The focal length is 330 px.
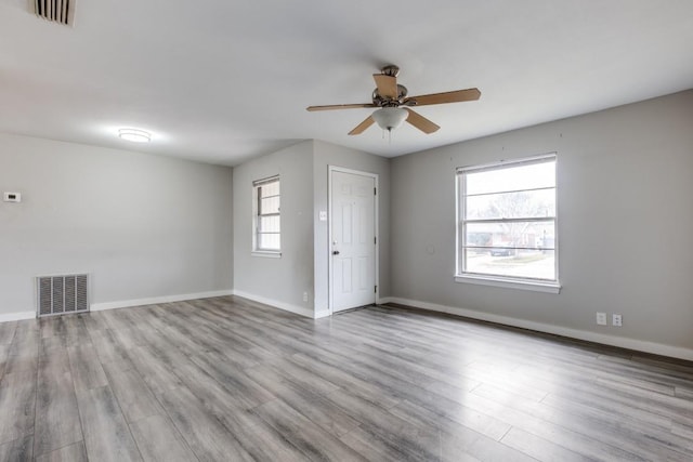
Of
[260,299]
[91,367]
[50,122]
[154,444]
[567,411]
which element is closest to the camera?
[154,444]

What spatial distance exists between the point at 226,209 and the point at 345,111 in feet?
12.6

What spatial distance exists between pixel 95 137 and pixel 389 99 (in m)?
4.35

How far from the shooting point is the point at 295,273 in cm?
501

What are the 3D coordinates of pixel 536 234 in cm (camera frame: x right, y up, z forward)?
(237, -4, 411)

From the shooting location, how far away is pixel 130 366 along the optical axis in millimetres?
2967

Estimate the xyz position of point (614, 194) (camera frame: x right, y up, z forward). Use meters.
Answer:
(2.86, 0.39, 3.52)

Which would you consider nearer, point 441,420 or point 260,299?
point 441,420

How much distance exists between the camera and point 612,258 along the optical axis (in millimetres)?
3531

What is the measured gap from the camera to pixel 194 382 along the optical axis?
8.70 ft

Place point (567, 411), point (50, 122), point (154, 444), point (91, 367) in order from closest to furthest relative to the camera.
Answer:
point (154, 444) → point (567, 411) → point (91, 367) → point (50, 122)

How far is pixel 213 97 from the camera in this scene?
3316 mm

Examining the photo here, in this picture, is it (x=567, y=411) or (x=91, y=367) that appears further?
(x=91, y=367)

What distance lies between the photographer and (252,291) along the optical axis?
5969 mm

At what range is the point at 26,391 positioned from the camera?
2.49 metres

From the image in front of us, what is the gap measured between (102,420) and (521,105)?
445cm

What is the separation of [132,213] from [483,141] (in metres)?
5.58

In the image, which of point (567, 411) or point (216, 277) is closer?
point (567, 411)

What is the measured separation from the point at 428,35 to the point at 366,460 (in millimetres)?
2664

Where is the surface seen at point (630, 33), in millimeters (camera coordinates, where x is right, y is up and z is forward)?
(1948, 1358, 2264)

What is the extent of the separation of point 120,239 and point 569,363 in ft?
20.5

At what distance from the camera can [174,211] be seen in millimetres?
5887

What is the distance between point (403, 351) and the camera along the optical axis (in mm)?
3336
